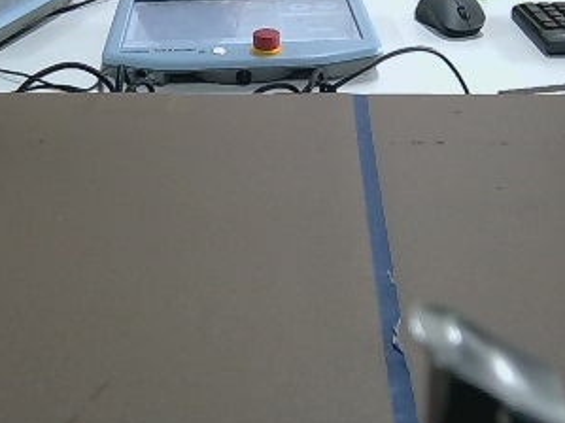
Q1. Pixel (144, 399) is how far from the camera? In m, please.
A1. 0.374 m

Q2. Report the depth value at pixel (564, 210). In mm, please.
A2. 502 mm

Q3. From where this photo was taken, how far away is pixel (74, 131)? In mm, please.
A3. 586 mm

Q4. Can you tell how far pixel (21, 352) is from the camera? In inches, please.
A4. 15.7 in

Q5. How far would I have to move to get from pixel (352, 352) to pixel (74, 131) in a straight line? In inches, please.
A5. 11.0 in

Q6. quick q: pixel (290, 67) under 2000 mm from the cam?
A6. Yes

